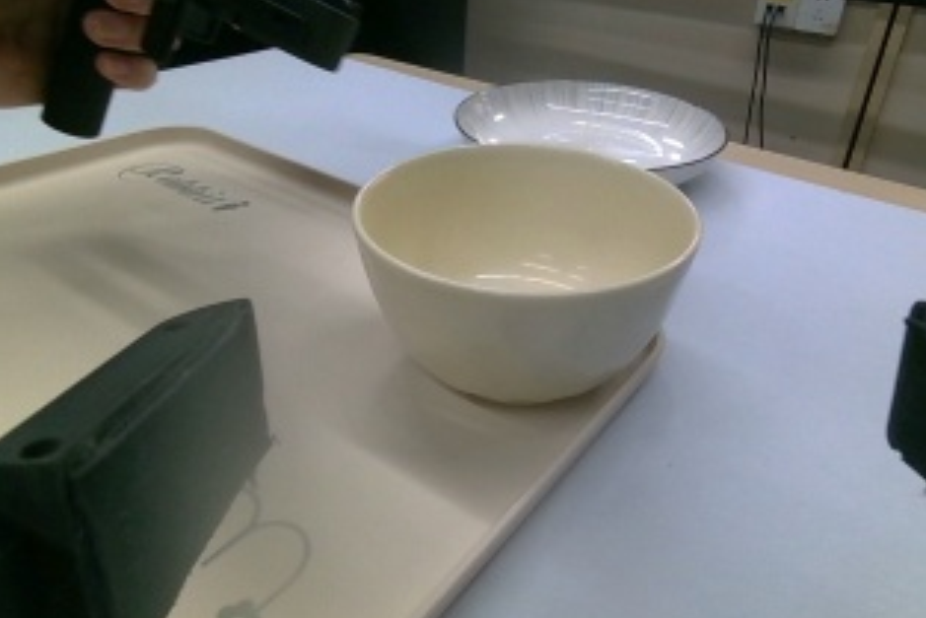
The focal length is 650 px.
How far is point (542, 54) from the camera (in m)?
1.775
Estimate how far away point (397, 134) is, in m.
0.478
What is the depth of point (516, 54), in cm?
182.5
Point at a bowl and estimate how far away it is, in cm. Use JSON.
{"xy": [528, 240], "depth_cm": 29.6}
